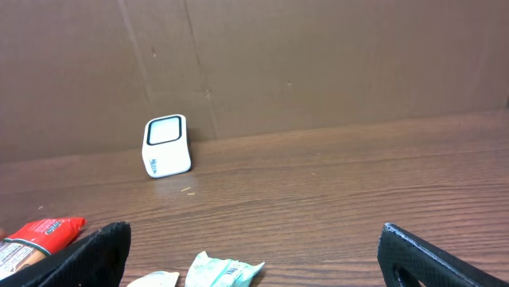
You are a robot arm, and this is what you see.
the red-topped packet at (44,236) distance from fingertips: 15.9 in
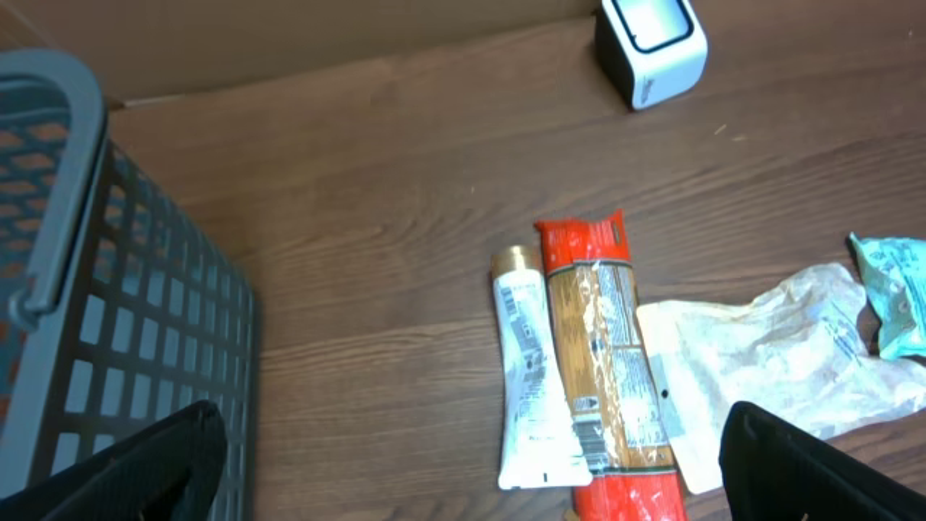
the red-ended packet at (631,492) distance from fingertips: 13.5 in
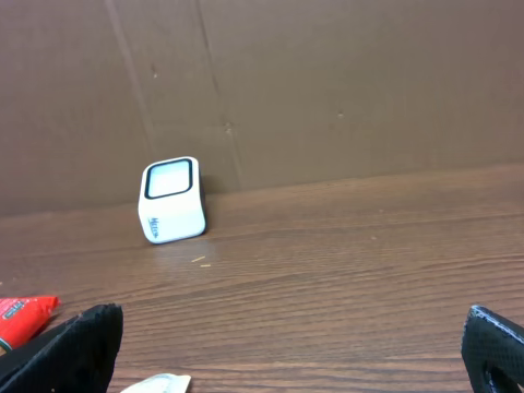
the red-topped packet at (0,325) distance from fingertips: 15.8 in
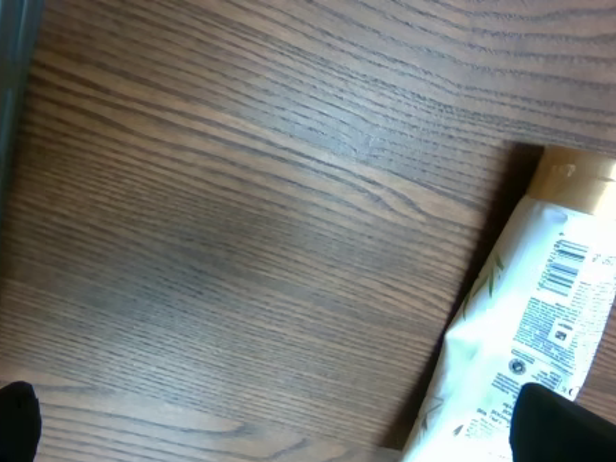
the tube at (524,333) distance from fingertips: 7.8 in
